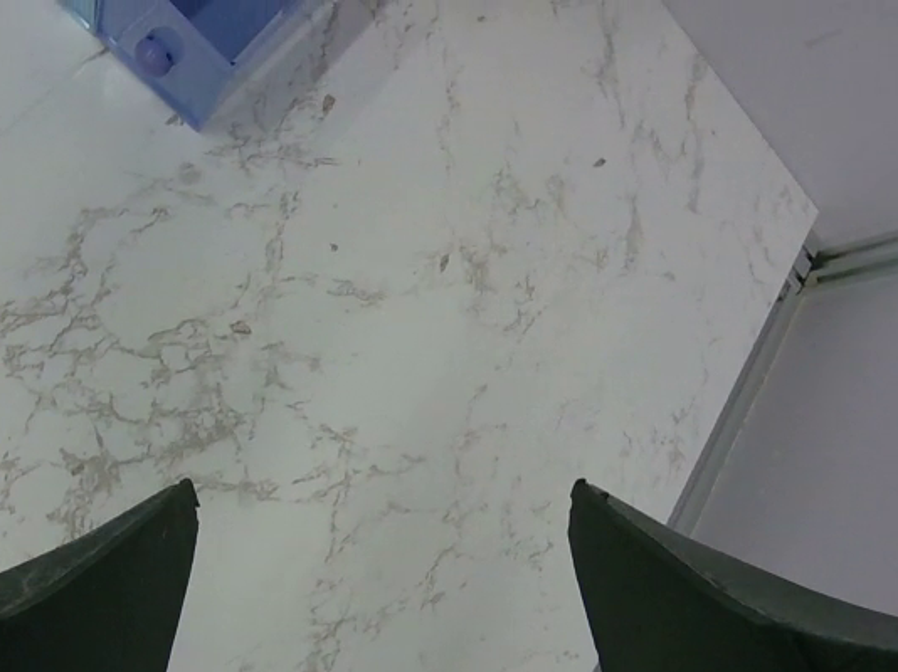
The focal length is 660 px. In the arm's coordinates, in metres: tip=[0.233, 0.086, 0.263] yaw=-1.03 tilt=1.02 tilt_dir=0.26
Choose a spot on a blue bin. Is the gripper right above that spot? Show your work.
Blue bin: at (187, 49)
Spot straight below the gripper: (202, 481)
Offset right in the image ≈ -0.023 m
Offset up in the image ≈ 0.220 m
Image right, in the arm's axes = (cos(yaw), sin(yaw)) = (cos(-1.03), sin(-1.03)) = (0.515, -0.857)
Image up, in the arm's axes = (-sin(yaw), cos(yaw)) = (0.857, 0.515)
Move = offset right * image right + offset up * image up = -0.023 * (0.515, -0.857) + 0.220 * (0.857, 0.515) = (0.177, 0.133) m
Target = tip + move = (0.233, 0.086) + (0.177, 0.133) = (0.410, 0.219) m
Length of the move = sqrt(0.177^2 + 0.133^2) = 0.221 m
Lined up (within 0.02 m)? 0.221 >= 0.02, so no
